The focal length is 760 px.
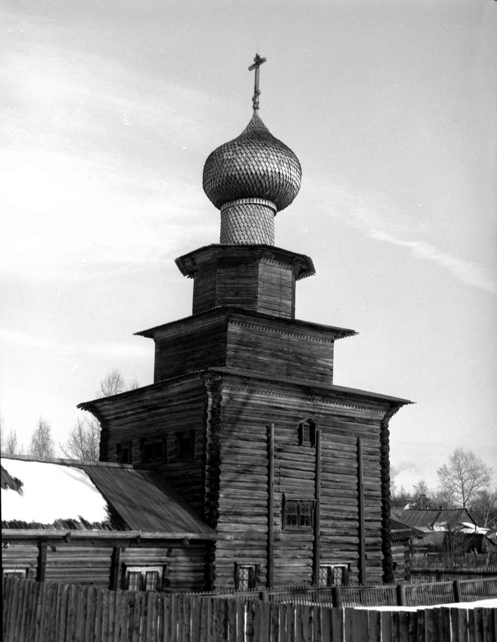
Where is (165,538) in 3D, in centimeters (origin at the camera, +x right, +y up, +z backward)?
(-212, -553, -1941)

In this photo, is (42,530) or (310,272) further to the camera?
(310,272)

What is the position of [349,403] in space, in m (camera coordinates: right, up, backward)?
(3.27, -2.65, -24.62)

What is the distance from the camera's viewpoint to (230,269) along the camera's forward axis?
84.6ft

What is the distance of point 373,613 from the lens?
8.23 m

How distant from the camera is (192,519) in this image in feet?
68.5

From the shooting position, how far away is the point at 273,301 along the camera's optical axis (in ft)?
84.0

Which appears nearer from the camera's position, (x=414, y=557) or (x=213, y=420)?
(x=213, y=420)

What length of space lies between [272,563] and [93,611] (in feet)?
36.6

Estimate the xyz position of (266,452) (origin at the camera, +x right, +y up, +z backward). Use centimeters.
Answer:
(54, -386, -2231)

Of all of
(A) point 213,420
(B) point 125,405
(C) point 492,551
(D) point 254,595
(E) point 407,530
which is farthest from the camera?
(C) point 492,551

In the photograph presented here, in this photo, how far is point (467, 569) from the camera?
34844mm

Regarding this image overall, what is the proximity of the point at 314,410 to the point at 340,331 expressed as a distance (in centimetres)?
352

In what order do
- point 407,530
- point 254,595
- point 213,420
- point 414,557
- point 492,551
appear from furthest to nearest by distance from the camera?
1. point 492,551
2. point 414,557
3. point 407,530
4. point 213,420
5. point 254,595

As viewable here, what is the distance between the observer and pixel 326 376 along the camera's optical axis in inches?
1013

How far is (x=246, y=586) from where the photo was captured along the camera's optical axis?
21094mm

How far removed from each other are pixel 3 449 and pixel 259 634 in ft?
120

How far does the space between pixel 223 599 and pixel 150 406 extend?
15.1m

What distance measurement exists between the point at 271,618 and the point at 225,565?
12.1 m

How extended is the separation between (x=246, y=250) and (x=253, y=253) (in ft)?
0.85

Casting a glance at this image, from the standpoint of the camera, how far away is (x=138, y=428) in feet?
82.8

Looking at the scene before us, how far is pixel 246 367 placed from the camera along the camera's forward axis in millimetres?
23922

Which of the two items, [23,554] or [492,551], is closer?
[23,554]
